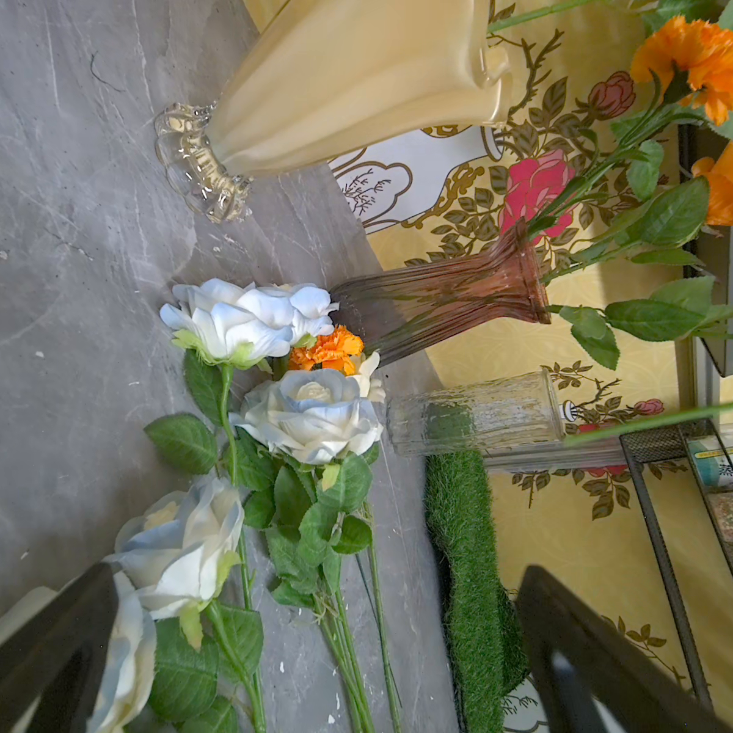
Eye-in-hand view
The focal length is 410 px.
| gap fingertips the orange marigold seen at (x=700, y=49) | 36.7 centimetres |
